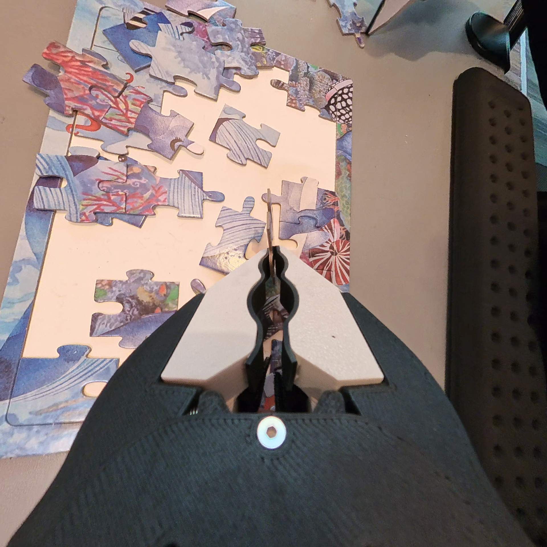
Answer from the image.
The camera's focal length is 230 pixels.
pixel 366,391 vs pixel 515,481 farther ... pixel 515,481
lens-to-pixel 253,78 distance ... 189 mm
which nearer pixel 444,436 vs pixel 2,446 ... pixel 444,436
